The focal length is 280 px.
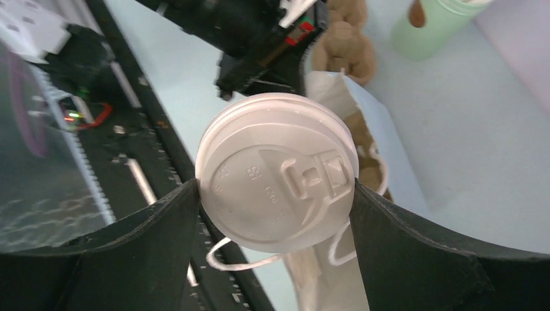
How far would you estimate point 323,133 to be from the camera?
4.98 inches

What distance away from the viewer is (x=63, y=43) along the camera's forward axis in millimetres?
358

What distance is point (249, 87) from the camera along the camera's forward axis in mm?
247

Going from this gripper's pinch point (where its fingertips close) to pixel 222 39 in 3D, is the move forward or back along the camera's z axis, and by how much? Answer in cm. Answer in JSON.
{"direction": "forward", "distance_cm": 4.3}

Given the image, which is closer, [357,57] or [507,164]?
[357,57]

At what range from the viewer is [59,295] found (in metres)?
0.053

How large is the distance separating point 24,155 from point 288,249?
524mm

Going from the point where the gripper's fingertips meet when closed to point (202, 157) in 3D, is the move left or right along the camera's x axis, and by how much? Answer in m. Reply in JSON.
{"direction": "left", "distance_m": 0.035}

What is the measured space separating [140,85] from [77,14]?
0.188 m

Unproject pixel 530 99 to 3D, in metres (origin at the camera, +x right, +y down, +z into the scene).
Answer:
(0.559, -0.124, 0.610)

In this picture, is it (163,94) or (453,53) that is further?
(453,53)

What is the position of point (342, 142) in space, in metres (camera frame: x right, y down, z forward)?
(0.031, -0.006, 0.132)

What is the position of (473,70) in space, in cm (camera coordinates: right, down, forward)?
(43.4, -18.7, 61.1)

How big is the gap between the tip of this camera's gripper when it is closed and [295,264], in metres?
0.187

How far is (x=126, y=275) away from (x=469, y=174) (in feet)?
2.089

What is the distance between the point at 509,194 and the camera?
21.69 inches

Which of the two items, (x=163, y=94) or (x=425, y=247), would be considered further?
(x=163, y=94)

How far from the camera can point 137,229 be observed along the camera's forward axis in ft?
0.272

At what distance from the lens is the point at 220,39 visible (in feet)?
0.631

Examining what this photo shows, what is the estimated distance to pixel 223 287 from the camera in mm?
447

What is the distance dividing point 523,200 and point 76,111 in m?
0.858

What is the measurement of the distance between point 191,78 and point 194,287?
0.368 m

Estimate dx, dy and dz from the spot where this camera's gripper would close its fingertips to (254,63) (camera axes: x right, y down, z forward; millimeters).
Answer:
(-15, -84, 56)

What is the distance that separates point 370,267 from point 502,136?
0.645m

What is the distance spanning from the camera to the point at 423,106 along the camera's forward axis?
0.574 meters

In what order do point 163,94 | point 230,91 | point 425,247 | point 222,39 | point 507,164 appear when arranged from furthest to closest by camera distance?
1. point 507,164
2. point 163,94
3. point 230,91
4. point 222,39
5. point 425,247

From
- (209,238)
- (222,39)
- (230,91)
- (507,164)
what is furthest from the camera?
(507,164)
